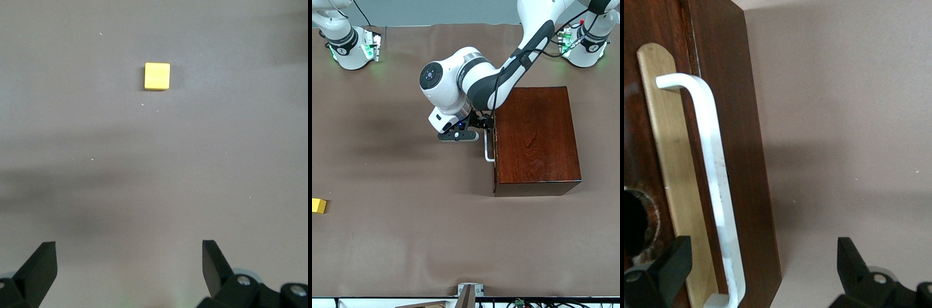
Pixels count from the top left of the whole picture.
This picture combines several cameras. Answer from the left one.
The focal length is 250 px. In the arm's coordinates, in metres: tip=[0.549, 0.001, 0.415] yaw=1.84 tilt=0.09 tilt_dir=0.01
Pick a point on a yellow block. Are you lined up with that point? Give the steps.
Yellow block: pixel (157, 76)
Going straight down, the gripper lands at: (143, 143)
Gap right in the image ≈ 0.031 m
Gap up in the image ≈ 0.145 m
Image right, in the arm's axes = (cos(yaw), sin(yaw)) = (cos(1.84), sin(1.84)) = (-0.266, 0.964)
Image up, in the arm's axes = (-sin(yaw), cos(yaw)) = (-0.964, -0.266)
Move = gap right × image right + gap up × image up = 0.031 × (-0.266, 0.964) + 0.145 × (-0.964, -0.266) = (-0.148, -0.009) m
New position = tip + move = (0.549, 0.001) + (-0.148, -0.009) = (0.401, -0.008) m
Distance to move = √((-0.148)² + (-0.009)²) = 0.148 m
Lined up (within 0.02 m)? 0.148 ≥ 0.02, so no
